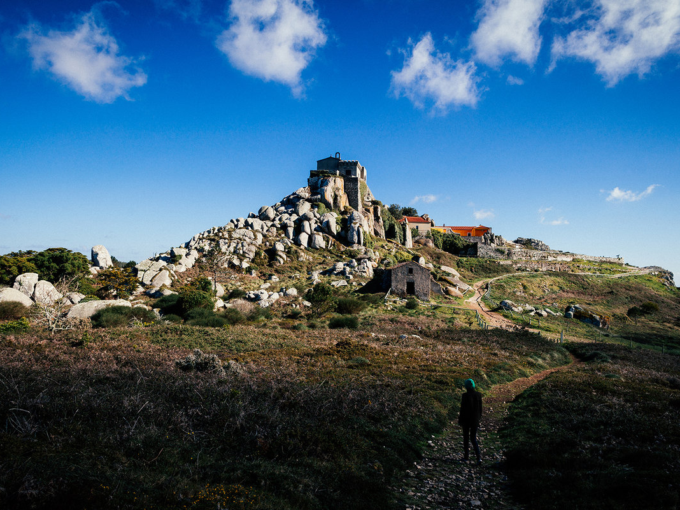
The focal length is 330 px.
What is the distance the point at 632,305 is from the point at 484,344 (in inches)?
2474

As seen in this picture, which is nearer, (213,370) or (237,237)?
(213,370)

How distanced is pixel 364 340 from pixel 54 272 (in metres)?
49.2

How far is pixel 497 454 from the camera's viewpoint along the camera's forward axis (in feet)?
34.7

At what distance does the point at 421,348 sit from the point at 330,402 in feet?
51.4

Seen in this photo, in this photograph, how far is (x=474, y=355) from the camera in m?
24.1

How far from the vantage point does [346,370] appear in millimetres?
16960

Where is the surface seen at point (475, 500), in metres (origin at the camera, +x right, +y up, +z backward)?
(3.30, -6.01, -7.95)

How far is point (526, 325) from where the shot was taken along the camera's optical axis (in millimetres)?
42667

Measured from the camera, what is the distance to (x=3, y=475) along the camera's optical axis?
5341 millimetres

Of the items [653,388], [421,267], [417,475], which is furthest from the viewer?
[421,267]

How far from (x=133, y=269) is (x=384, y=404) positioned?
57978 millimetres

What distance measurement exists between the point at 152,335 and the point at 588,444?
23654mm

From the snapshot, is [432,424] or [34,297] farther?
[34,297]

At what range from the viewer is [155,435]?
7753mm

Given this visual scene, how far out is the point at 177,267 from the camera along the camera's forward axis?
5882 centimetres

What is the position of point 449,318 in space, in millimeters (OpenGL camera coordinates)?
(14233, -8290, -42578)

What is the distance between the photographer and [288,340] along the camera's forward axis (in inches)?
980

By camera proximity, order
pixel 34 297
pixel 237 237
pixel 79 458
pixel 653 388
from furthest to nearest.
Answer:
pixel 237 237
pixel 34 297
pixel 653 388
pixel 79 458

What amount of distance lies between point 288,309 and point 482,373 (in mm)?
29606

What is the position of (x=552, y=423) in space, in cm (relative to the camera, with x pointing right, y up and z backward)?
(787, -625, -1208)

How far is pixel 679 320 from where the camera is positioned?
194ft

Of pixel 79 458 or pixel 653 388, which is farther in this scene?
pixel 653 388
